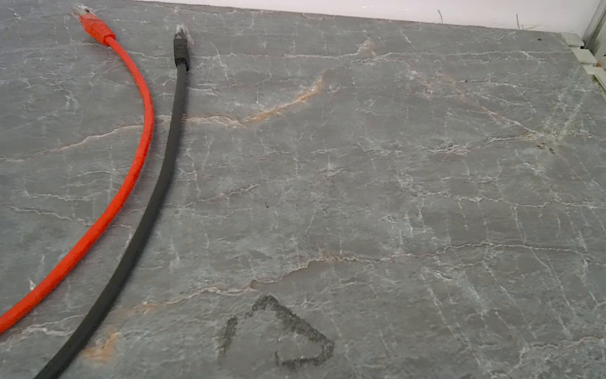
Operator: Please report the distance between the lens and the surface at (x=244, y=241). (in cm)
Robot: 21.9
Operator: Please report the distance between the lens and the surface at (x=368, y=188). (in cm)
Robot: 24.8
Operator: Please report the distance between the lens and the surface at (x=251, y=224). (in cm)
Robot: 22.7
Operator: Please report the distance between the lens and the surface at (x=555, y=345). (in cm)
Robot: 18.4
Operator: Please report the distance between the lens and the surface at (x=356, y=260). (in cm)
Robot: 21.2
